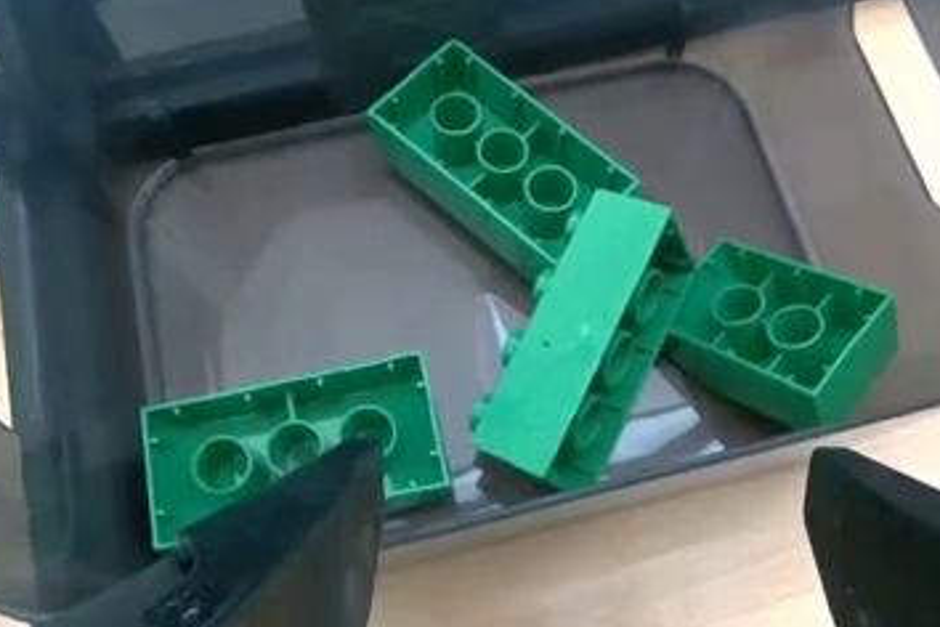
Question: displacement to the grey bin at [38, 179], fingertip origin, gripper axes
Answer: 4.9 inches left, 1.0 inches up, 4.1 inches forward.

